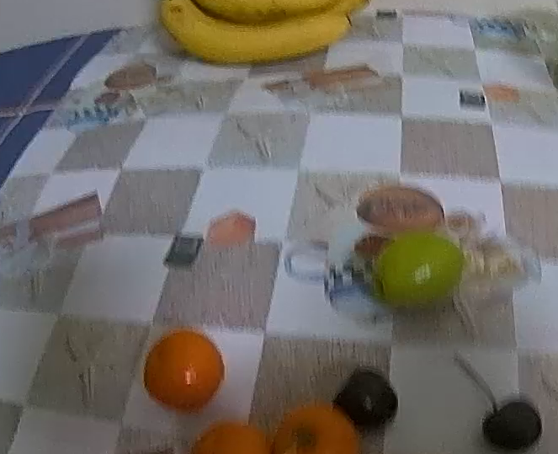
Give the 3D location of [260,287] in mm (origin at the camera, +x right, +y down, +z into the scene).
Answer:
(-10, 33, 284)

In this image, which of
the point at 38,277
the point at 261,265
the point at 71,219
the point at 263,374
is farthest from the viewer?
the point at 71,219

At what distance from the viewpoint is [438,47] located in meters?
0.43

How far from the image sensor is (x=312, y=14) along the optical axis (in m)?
0.43

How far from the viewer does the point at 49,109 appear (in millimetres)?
456

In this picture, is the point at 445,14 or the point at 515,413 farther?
the point at 445,14

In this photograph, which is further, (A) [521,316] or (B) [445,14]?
(B) [445,14]

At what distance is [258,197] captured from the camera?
12.98 inches

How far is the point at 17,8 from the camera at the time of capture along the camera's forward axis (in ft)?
1.80

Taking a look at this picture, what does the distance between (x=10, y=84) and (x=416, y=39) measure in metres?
0.43

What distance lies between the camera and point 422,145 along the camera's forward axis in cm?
34.3

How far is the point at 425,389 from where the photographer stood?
0.23 m

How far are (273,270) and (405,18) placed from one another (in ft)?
1.07

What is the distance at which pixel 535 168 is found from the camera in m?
0.32

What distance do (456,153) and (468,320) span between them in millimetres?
129

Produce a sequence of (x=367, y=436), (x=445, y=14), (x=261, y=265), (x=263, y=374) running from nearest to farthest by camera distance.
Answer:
(x=367, y=436), (x=263, y=374), (x=261, y=265), (x=445, y=14)

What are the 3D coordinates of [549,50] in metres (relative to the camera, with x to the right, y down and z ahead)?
(0.248, -0.178, 0.424)

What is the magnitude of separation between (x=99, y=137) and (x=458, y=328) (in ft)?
1.02

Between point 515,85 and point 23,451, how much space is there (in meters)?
0.43

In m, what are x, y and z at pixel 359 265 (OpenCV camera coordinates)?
(0.045, 0.021, 0.285)

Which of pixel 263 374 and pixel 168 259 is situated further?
pixel 168 259

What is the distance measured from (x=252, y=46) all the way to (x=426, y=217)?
0.23 meters

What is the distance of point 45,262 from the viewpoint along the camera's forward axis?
0.32 m
